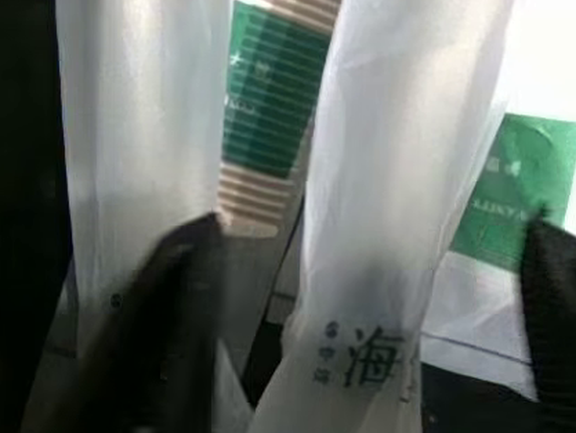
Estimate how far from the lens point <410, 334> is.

Roughly 5.9 inches from the viewpoint.

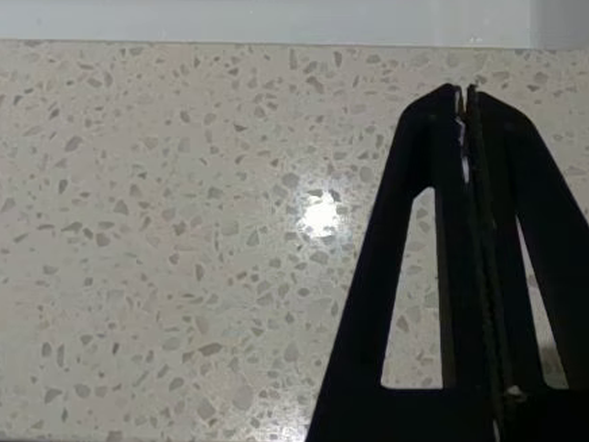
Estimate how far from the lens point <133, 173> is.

Roughly 9.8 inches from the viewpoint.

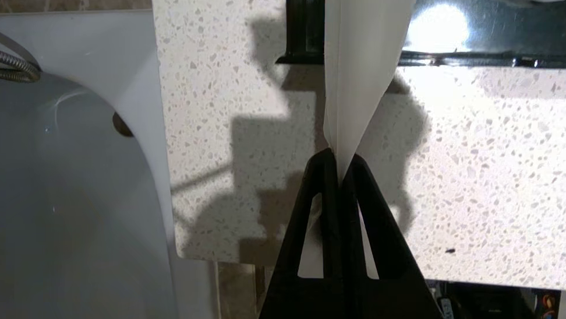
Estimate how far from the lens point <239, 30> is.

Roughly 10.3 inches from the viewpoint.

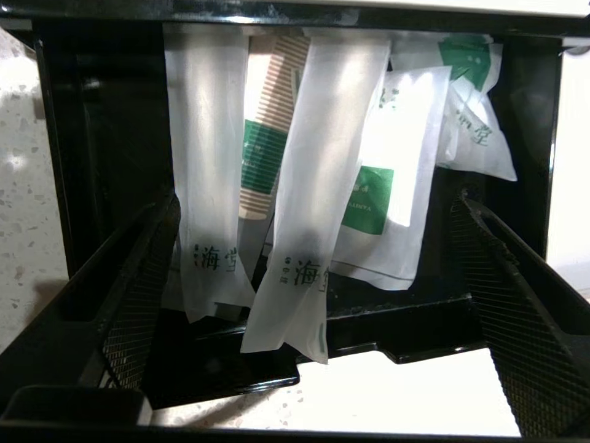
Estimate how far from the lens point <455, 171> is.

Roughly 8.2 inches from the viewpoint.

